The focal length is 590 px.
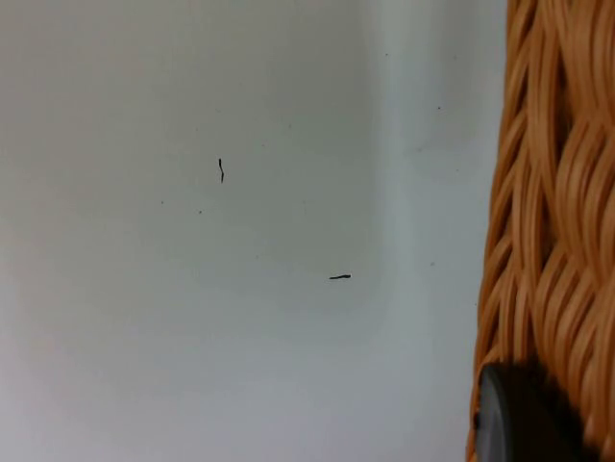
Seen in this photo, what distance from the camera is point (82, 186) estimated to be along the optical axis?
31.7cm

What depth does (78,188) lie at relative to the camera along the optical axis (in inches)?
12.47

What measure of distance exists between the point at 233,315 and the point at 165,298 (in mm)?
42

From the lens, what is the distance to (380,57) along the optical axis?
1.204 ft

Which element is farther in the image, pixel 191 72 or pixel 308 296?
pixel 308 296

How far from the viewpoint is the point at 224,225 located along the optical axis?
13.63 inches

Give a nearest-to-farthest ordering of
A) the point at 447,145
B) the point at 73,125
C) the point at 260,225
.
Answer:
the point at 73,125 → the point at 260,225 → the point at 447,145

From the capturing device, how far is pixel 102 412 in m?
0.334

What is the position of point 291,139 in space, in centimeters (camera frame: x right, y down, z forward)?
(-1.2, -6.2, 35.4)

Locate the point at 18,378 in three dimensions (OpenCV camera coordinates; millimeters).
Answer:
(-156, 73, 318)

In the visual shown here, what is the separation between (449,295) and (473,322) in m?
0.028

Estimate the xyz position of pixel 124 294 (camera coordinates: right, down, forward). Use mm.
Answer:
(-104, 29, 331)

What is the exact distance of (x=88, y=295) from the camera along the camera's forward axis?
325 mm

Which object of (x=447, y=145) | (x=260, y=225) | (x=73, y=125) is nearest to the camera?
(x=73, y=125)

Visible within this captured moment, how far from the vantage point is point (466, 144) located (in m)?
0.397

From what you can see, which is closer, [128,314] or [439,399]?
[128,314]

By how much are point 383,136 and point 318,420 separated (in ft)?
0.613

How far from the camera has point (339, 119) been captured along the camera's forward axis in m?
0.363

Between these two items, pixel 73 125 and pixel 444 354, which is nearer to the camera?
pixel 73 125

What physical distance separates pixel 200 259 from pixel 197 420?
0.097m

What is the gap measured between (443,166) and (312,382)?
0.542 ft

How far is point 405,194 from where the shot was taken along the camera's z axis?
1.264 feet

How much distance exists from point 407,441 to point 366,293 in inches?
4.35
